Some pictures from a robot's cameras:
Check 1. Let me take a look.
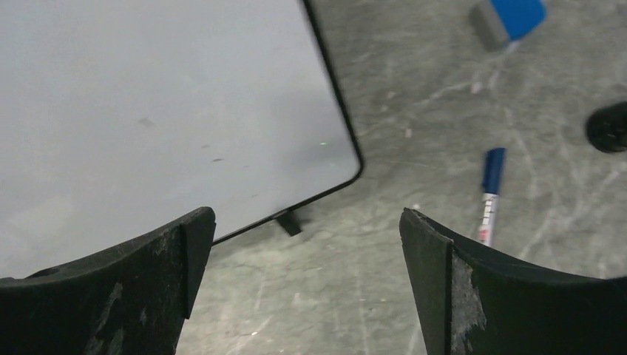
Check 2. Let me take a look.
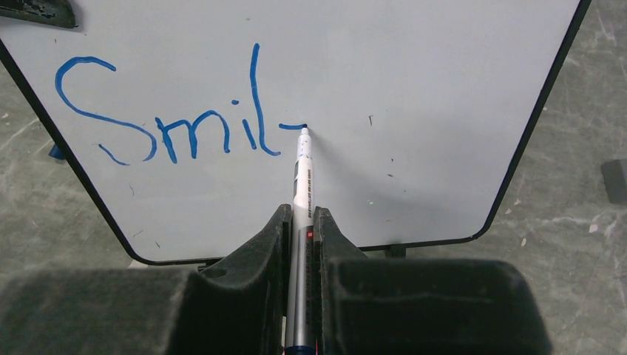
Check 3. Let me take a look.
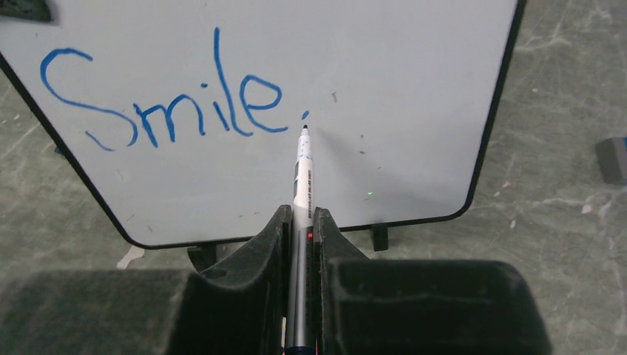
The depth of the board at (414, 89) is 199 millimeters.
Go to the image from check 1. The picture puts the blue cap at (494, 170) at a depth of 276 millimeters.
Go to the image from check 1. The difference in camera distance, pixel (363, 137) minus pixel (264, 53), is 129 millimeters.
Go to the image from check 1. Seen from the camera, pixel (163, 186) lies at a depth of 215 millimeters.
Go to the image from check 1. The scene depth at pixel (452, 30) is 301 millimeters.
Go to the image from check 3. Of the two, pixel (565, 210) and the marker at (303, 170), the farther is pixel (565, 210).
